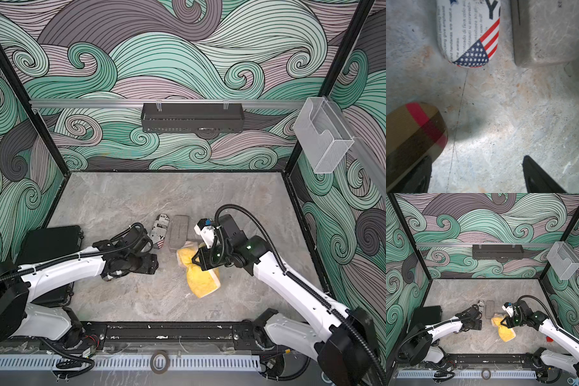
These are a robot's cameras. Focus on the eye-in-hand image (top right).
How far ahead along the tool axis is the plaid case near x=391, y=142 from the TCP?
0.3 inches
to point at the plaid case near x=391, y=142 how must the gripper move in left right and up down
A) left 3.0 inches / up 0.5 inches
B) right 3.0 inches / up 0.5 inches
A
